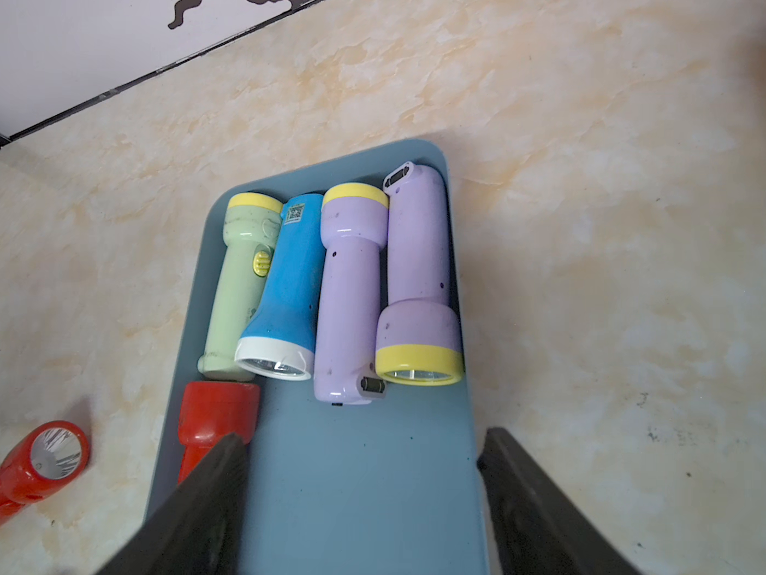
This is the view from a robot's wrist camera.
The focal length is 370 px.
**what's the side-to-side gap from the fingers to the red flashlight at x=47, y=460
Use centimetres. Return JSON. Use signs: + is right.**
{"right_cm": -23.4}

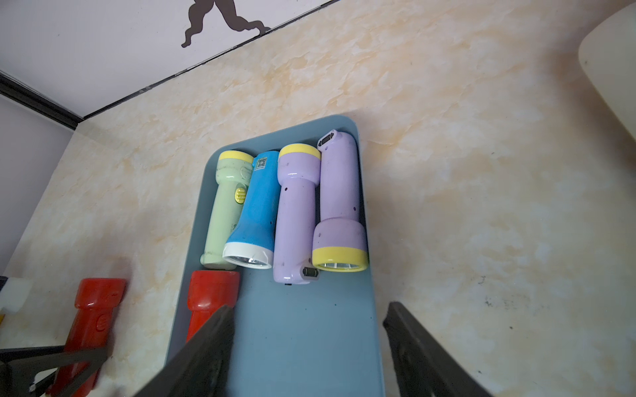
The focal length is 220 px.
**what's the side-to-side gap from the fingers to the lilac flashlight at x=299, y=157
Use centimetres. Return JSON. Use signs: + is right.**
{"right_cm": -1.3}

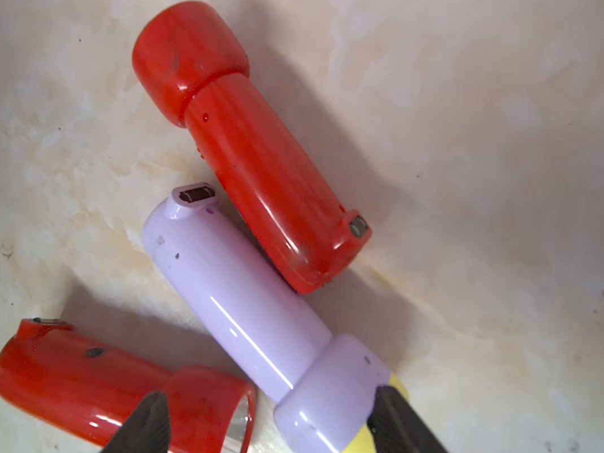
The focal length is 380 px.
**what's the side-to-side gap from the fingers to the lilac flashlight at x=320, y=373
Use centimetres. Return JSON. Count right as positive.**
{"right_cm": 1.6}

